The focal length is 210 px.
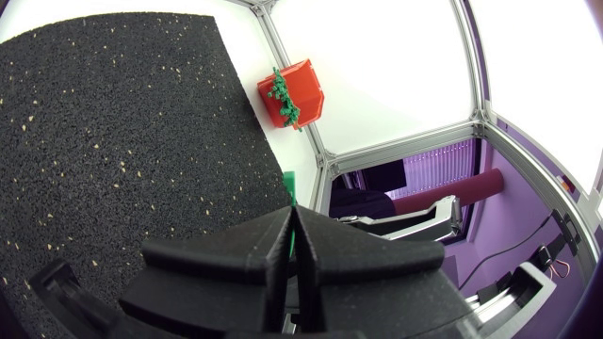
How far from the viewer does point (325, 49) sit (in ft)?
2.33

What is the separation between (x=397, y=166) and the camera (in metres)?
1.93

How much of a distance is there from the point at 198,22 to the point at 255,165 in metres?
0.31

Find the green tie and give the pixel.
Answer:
(289,184)

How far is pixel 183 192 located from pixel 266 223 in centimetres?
20.8

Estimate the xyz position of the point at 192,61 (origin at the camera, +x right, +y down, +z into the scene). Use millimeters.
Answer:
(-163, -150, 298)

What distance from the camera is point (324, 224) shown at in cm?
7.0

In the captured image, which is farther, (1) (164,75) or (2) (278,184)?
(2) (278,184)

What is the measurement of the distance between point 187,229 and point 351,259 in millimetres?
241

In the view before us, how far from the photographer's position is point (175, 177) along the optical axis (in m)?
0.23

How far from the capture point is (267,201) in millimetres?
418

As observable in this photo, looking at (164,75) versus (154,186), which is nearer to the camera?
(154,186)

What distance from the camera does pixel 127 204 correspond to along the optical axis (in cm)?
16.0

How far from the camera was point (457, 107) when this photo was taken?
0.68 metres

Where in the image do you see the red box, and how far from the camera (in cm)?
(301, 89), 67.9 cm

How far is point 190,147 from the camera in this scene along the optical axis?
0.873ft

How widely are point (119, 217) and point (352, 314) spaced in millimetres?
214

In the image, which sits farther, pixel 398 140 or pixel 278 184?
pixel 398 140

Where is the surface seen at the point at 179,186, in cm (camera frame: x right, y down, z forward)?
(-13.7, 4.0, 23.2)
